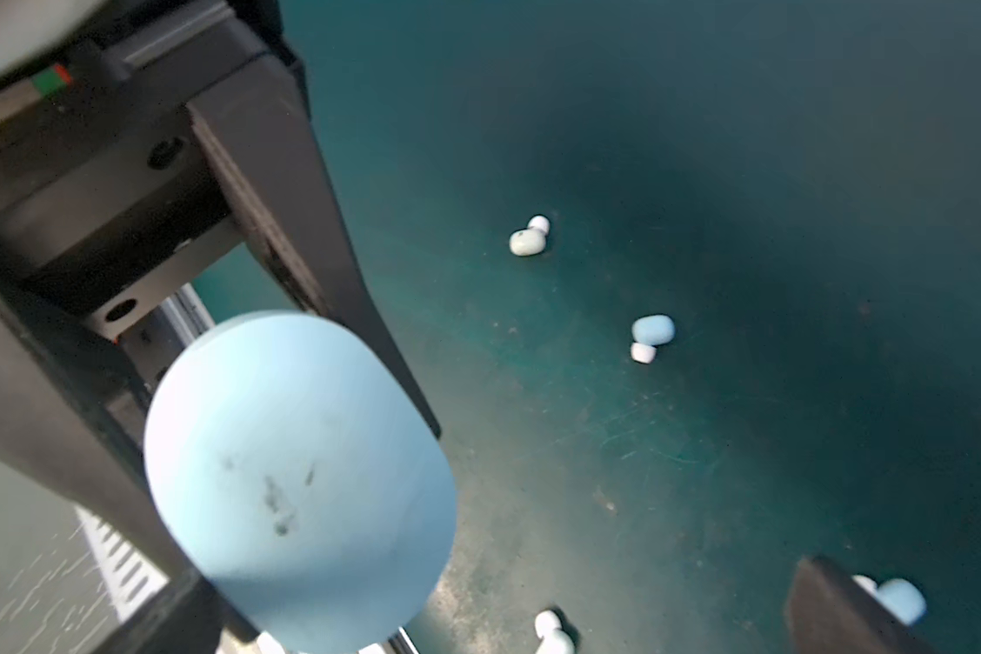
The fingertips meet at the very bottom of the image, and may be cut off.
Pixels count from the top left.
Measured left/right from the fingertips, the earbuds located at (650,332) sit 8.7 cm right.
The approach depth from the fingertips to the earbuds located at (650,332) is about 21.5 cm.
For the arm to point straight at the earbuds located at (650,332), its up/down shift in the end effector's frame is 8.6 cm down.
